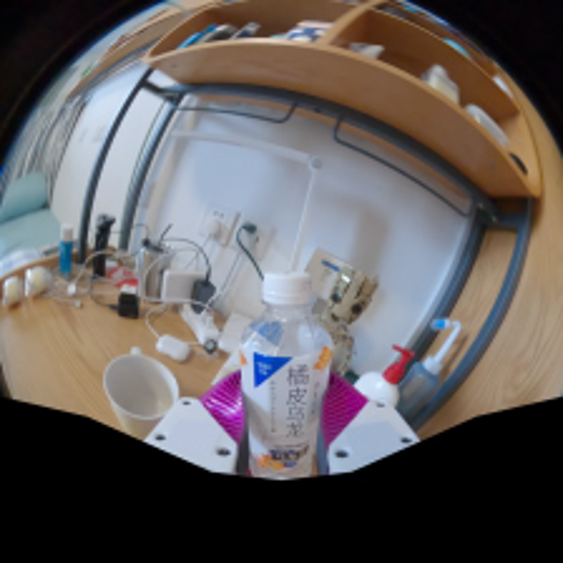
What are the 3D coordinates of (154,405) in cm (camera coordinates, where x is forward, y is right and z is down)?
(21.8, -17.1, 16.8)

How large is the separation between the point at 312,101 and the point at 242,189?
253 millimetres

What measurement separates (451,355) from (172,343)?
20.76 inches

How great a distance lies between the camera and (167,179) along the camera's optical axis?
49.2 centimetres

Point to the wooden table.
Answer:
(76, 378)

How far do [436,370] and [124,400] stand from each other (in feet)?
1.541

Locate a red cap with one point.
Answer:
[393,368]

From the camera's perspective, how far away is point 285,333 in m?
0.102

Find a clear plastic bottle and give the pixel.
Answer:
(282, 378)

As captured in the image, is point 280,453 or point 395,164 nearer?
point 280,453

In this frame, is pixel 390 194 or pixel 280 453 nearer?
pixel 280 453

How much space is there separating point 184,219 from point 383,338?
570 millimetres

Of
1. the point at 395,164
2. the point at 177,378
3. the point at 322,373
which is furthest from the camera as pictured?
the point at 395,164

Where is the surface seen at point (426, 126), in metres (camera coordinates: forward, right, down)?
(0.205, 0.212, -0.227)

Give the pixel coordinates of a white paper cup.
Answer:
(142,390)

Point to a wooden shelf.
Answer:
(378, 76)

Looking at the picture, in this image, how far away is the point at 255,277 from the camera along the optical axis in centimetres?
50.0

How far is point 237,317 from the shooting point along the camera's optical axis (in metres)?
0.488

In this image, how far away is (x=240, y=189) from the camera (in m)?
0.461

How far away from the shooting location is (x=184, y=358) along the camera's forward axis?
12.97 inches

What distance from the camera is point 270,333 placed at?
103mm

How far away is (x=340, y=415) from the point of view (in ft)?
0.279
